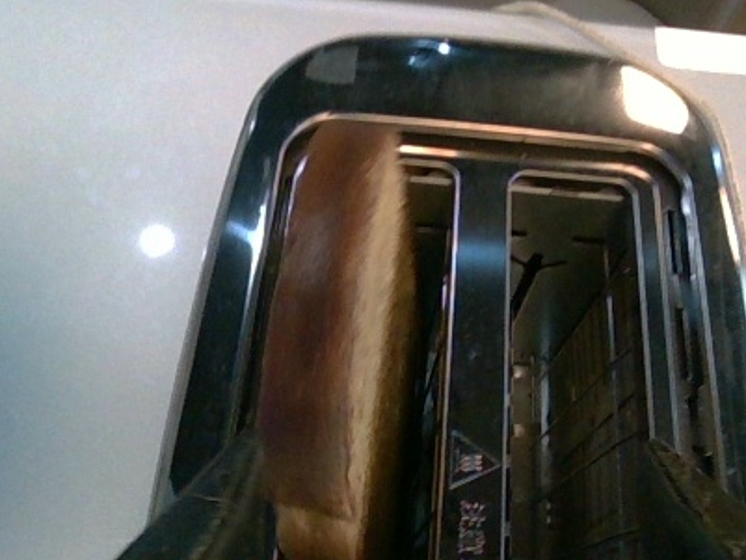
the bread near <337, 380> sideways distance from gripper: 2 centimeters left
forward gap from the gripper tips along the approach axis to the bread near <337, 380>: 5 centimeters
